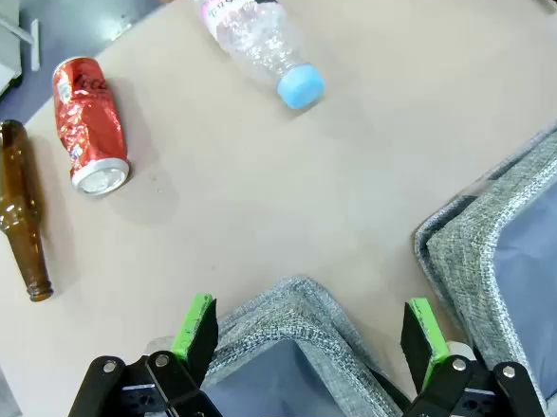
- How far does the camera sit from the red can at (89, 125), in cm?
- about 25.0 centimetres
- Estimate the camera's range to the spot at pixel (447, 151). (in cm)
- about 24.8 centimetres
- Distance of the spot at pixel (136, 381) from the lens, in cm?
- about 8.9 centimetres
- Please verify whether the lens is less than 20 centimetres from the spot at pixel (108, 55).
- no
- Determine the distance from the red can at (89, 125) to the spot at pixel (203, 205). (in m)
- about 0.119 metres
